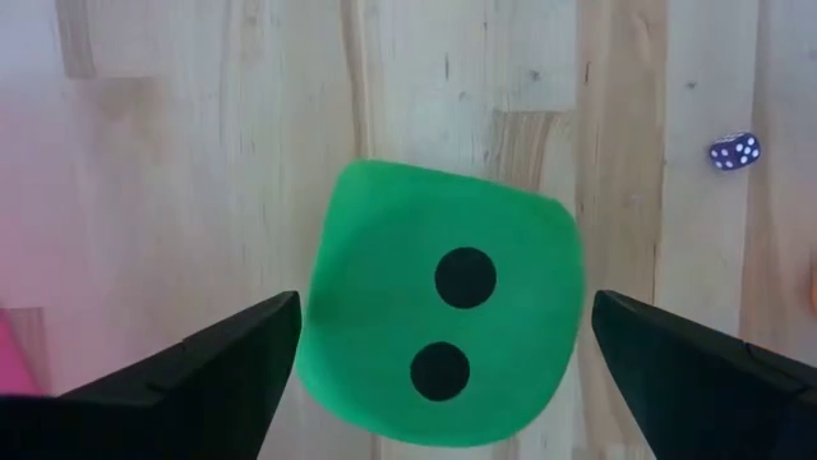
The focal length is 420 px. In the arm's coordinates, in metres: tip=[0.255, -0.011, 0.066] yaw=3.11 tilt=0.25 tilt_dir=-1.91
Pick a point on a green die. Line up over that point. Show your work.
Green die: at (441, 320)
Spot straight below the gripper: (449, 304)
Offset right in the image ~ -0.002 m
Offset up in the image ~ -0.004 m
Image right, in the arm's axes = (cos(yaw), sin(yaw)) = (cos(3.11), sin(3.11)) = (-1.000, 0.032)
Image up, in the arm's axes = (-sin(yaw), cos(yaw)) = (-0.032, -1.000)
Move = offset right * image right + offset up * image up = -0.002 * (-1.000, 0.032) + (-0.004) * (-0.032, -1.000) = (0.002, 0.004) m
New position = tip + move = (0.255, -0.011) + (0.002, 0.004) = (0.257, -0.007) m
Distance to move = sqrt(0.002**2 + 0.004**2) = 0.004 m
Lined up already (within 0.02 m)? 0.004 < 0.02, so yes
